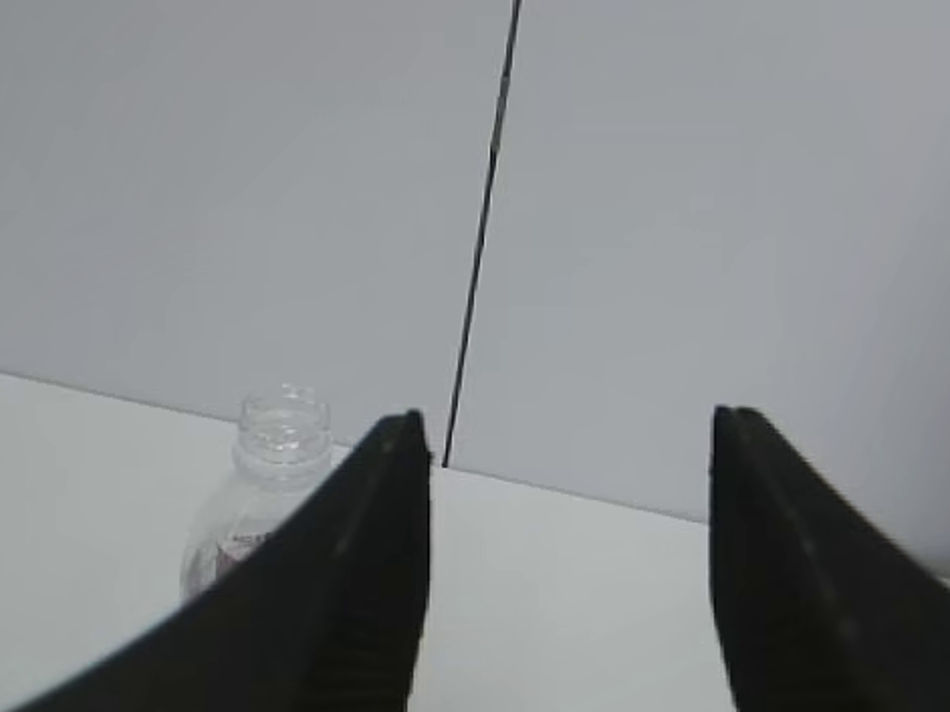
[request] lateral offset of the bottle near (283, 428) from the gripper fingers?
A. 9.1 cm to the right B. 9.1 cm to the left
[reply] B. 9.1 cm to the left
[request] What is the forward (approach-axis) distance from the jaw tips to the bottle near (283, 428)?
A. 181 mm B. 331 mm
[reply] A. 181 mm
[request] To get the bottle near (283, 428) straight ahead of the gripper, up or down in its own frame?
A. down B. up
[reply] A. down
